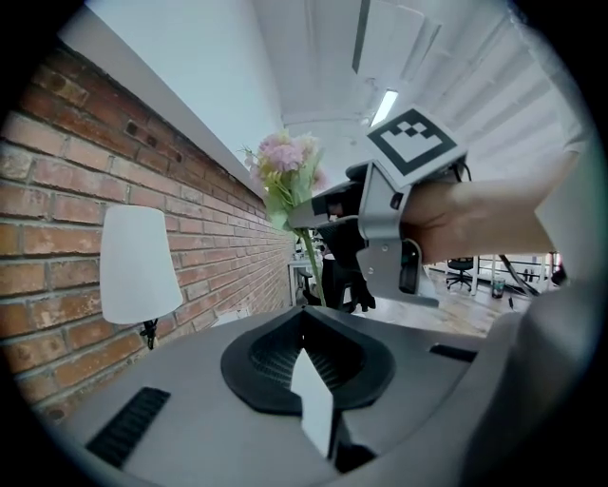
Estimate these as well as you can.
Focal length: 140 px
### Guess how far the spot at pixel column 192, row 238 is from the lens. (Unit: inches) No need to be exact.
17 inches.

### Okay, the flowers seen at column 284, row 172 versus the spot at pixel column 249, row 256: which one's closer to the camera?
The flowers seen at column 284, row 172.

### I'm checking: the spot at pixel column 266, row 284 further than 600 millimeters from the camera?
Yep.

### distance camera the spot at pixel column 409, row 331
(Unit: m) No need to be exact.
0.06 meters.

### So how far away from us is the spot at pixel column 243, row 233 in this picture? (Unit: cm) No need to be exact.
84 centimeters.

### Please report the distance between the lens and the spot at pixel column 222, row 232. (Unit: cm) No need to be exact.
62 centimeters.

